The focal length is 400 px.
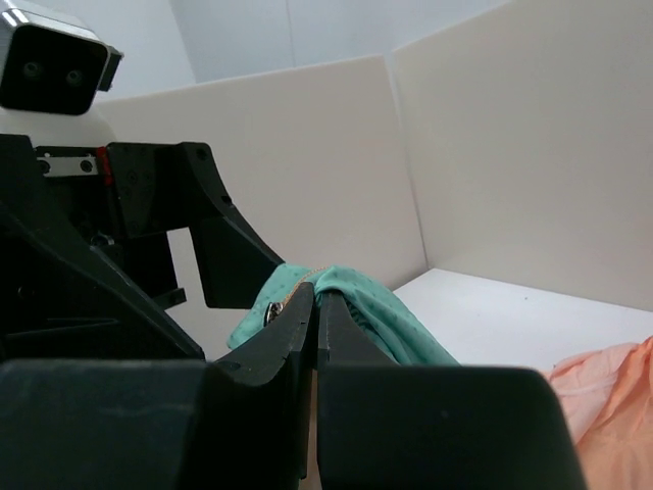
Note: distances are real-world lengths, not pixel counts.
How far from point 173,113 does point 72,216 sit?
1.775 feet

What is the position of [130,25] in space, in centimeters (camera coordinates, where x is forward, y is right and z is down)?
(147.2, -76.3, -80.7)

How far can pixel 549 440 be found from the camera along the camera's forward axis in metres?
0.030

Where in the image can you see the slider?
(271, 310)

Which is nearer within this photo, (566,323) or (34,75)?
(34,75)

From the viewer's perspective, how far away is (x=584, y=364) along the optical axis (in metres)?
0.535

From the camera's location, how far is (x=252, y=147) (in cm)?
76.5

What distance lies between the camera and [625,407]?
478 mm

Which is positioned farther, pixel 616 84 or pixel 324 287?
pixel 616 84

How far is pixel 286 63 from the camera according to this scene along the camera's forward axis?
4.025 ft

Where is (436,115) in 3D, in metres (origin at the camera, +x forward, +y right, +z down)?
(0.870, 0.220, -0.275)

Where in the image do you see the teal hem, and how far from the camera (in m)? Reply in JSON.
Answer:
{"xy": [378, 296], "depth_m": 0.148}

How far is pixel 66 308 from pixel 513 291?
0.842 metres

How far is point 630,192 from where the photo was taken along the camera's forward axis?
24.33 inches

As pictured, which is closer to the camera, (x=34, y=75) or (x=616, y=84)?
(x=34, y=75)

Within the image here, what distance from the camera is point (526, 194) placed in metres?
0.764

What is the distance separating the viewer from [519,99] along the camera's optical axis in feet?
2.318

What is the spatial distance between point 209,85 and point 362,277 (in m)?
0.665

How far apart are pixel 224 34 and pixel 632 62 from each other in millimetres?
1320
